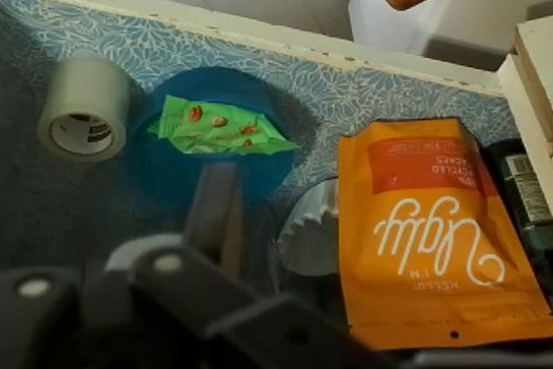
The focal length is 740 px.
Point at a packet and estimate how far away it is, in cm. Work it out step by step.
Position in the image: (437, 278)
Edges: (339, 242), (512, 224)
Size in the image = sqrt((512 - 339)^2 + (242 - 224)^2) = 174 px
Physical size ≈ 12.7 cm
Distance from the camera = focal length * physical size / size in the image = 740 * 12.7 / 174 = 54.0 cm
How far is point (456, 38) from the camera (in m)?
0.664
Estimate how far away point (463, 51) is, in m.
0.673
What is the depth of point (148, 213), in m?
0.601
